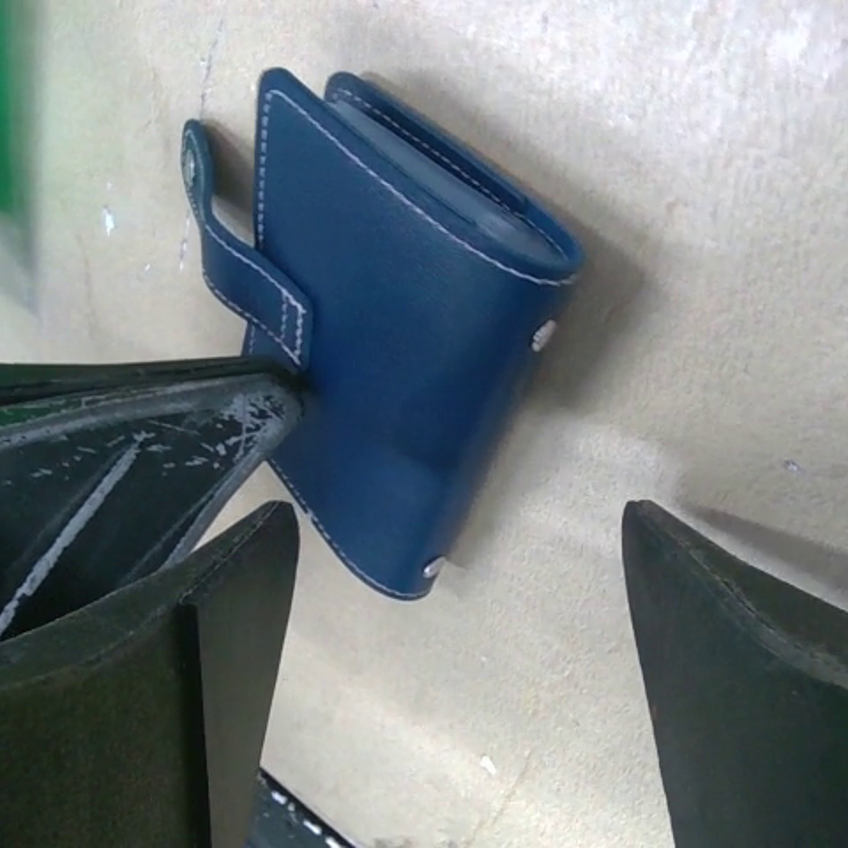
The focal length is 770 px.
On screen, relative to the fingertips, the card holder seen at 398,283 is higher.
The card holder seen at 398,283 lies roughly 0.046 meters from the fingertips.
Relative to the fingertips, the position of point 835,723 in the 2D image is lower.
